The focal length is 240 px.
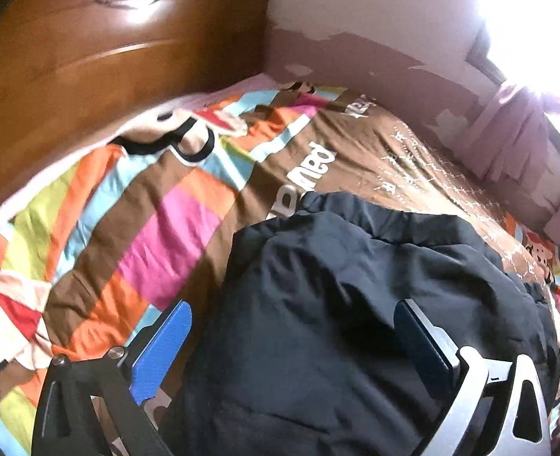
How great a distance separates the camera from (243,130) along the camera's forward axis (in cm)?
49.4

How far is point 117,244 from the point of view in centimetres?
26.4

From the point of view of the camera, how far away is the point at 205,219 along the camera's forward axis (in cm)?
32.4

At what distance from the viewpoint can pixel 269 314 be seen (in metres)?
0.139

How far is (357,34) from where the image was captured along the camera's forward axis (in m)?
0.710

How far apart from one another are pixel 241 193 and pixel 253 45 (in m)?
0.817

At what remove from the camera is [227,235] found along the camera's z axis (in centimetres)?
32.9

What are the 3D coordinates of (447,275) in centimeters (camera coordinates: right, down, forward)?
(13.2, 3.7, 15.4)

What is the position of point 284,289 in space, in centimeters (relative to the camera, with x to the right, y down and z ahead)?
(0.3, 3.9, 15.2)

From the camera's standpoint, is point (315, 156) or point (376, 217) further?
point (315, 156)

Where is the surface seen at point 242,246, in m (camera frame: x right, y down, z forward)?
(-0.031, 0.015, 0.195)

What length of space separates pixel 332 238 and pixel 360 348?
0.083 metres

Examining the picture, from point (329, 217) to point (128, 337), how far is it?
262 millimetres

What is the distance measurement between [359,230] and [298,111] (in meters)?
0.497

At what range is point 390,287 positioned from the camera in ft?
0.489

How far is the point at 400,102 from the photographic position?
82.3 centimetres

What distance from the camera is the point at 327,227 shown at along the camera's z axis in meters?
0.187

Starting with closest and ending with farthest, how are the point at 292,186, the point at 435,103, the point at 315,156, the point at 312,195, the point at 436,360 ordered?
the point at 436,360 → the point at 312,195 → the point at 292,186 → the point at 315,156 → the point at 435,103

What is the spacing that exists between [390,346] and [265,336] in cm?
7.8

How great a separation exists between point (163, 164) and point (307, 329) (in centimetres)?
32.7

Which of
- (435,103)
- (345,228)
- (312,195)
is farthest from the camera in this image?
(435,103)

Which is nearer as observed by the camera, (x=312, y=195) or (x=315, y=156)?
(x=312, y=195)

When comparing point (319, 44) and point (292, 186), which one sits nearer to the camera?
point (292, 186)
